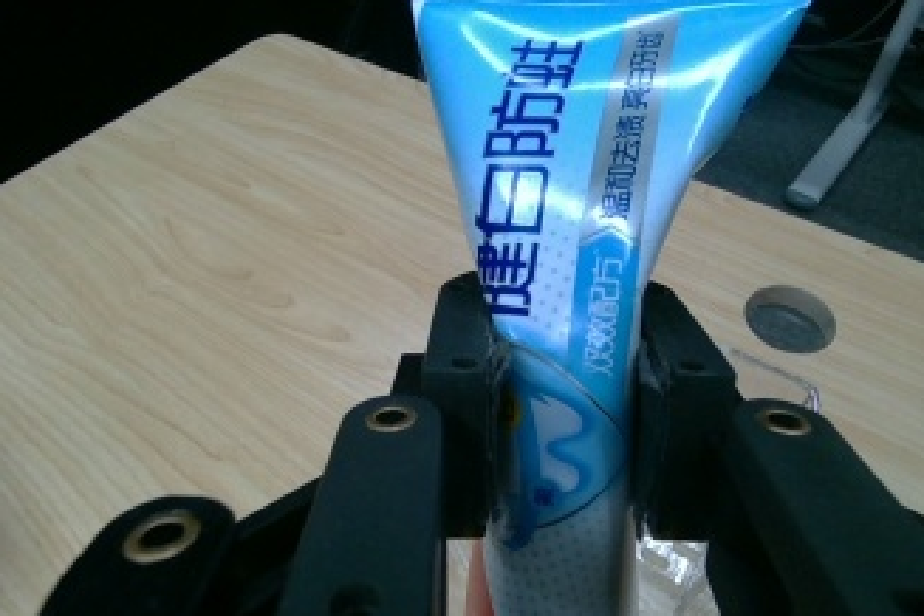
Q: How wide should I open the fingers to get around the grey round grommet at [786, 315], in m? A rough figure will do.
A: 0.05 m
Q: What is the distance between the camera and the grey round grommet at [786, 315], in m? A rough figure will do.
A: 0.35 m
